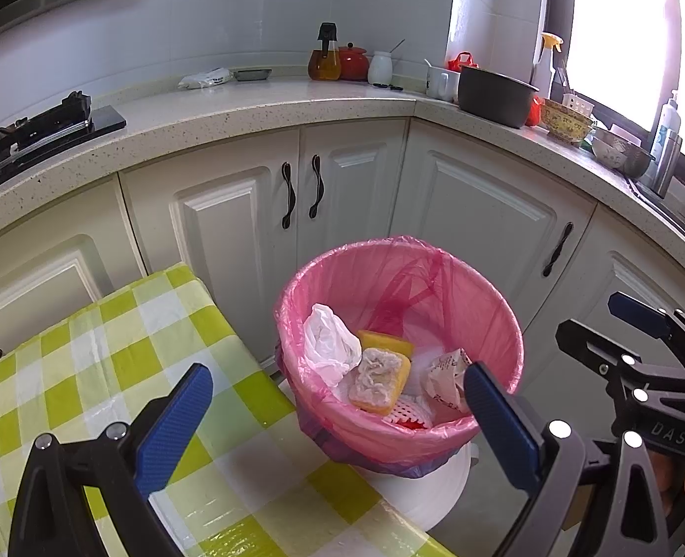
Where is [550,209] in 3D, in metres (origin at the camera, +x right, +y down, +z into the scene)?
(0.400, -0.133, 0.477)

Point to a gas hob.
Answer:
(42, 128)

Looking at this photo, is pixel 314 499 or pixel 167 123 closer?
pixel 314 499

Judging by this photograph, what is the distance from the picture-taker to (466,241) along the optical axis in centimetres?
66.3

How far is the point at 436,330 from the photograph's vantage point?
0.40m

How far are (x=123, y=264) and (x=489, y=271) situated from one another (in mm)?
714

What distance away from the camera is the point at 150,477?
60 mm

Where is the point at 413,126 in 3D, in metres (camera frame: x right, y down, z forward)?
(0.164, -0.348, 0.629)

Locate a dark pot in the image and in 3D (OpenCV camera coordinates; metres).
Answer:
(493,93), at (0.299, -0.363, 0.468)

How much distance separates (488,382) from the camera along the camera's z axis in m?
0.09

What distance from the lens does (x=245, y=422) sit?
24.9cm

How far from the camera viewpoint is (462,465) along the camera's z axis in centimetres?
35.5

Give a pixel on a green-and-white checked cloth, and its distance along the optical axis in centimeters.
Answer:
[92, 361], 25.9 centimeters

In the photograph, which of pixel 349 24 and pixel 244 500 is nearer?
pixel 244 500

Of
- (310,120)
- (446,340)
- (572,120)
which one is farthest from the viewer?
(572,120)

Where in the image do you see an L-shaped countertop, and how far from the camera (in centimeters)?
[241,108], 34.3 centimeters

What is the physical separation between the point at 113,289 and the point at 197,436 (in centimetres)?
28.3

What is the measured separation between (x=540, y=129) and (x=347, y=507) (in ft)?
3.10

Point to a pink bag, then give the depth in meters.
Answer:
[479,297], 0.327 meters

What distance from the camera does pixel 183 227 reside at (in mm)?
412

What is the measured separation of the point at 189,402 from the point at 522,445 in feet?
0.35

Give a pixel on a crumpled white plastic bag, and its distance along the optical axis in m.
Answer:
[327, 341], 0.280 m

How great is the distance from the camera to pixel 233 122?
0.35 m
